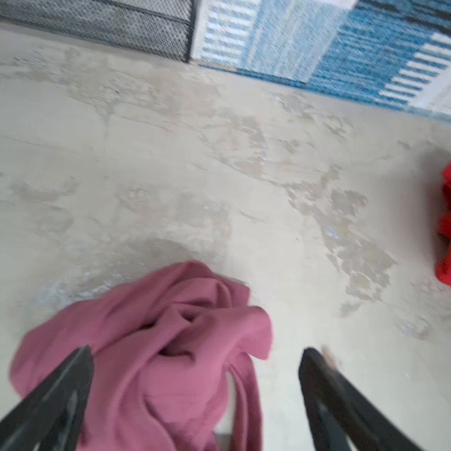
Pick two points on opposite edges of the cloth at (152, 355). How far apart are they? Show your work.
Physical span ~ 19.3 cm
Edge pixels: (15, 355), (267, 355)
Span in the image = 267 - 15 = 252 px
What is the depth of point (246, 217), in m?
0.32
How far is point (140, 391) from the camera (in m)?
0.15
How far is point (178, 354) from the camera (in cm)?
16.6
